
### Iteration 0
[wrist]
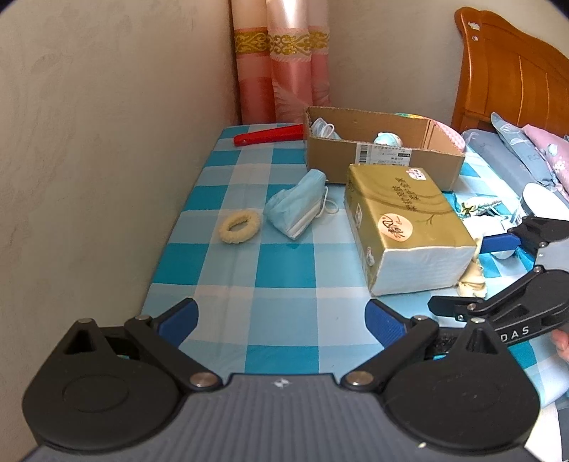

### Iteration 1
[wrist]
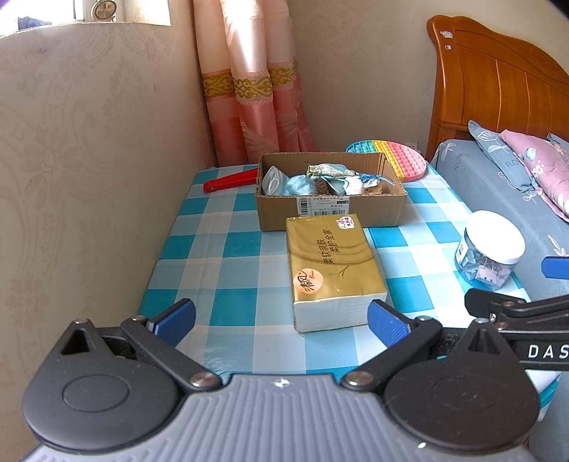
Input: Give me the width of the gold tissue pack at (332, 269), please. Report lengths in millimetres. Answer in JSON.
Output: {"result_mm": 95}
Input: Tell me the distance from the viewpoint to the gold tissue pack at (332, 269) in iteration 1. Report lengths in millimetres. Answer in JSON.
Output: {"result_mm": 267}
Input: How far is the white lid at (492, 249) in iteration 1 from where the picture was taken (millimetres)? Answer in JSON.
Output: {"result_mm": 253}
